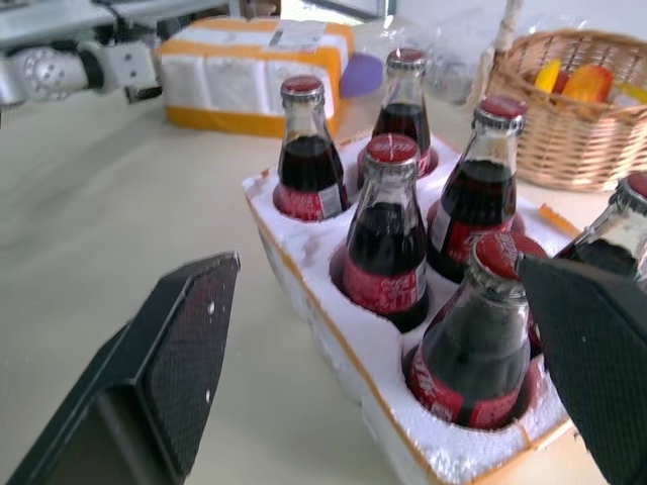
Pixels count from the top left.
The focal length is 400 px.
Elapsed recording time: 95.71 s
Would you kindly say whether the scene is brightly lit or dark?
The scene is brightly lit.
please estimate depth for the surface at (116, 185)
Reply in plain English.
The photo places the surface at (116, 185) at a depth of 50 centimetres.
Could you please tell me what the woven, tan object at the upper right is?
It is a wicker basket.
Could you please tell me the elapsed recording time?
The elapsed recording time is 95.71 s.
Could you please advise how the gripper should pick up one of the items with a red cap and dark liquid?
Please grip it gently but firmly and lift it straight up out of its hole, keeping it upright and clear of its neighbours.
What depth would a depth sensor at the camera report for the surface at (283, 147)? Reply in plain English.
Judging by eye, the surface at (283, 147) is 27 centimetres from the camera.
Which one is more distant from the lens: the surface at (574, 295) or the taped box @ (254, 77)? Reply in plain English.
In terms of distance to the camera, between the surface at (574, 295) and the taped box @ (254, 77) the larger belongs to the taped box @ (254, 77).
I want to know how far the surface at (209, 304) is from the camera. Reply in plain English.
The surface at (209, 304) sits 8 centimetres from the camera.
